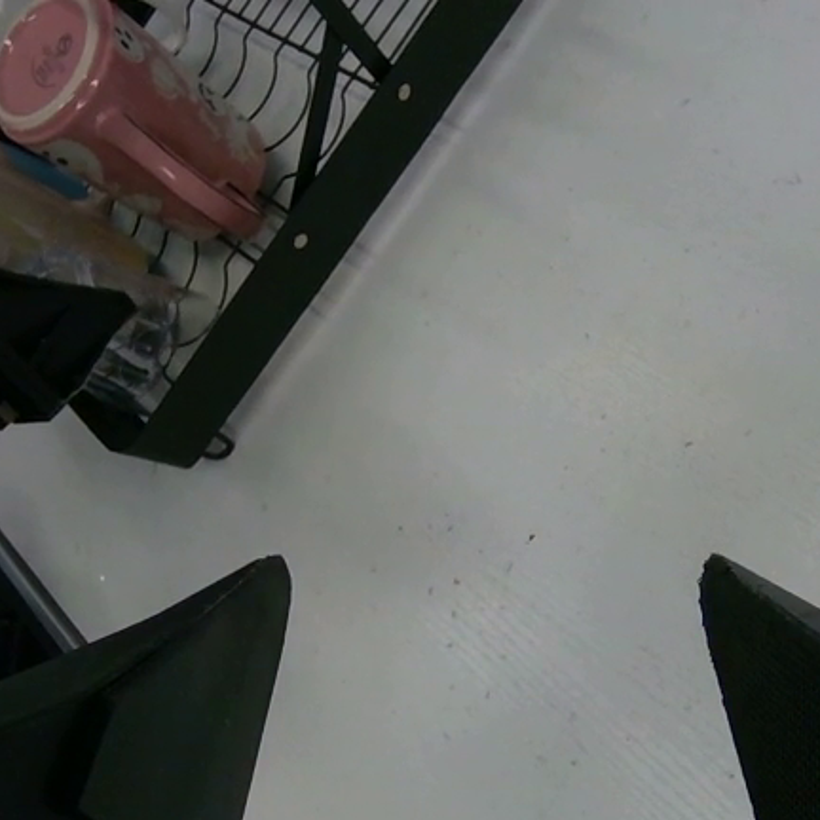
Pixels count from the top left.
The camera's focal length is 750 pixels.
Query: Which way, right or left, would I slide the gripper in a photo edit to move it toward the pink mug?
A. right
B. left
Result: B.
Query: Suppose a grasp at the current spot misses the pink mug. Seen from the camera, which side of the pink mug did the empty grasp land on, left or right?
A. left
B. right
Result: B.
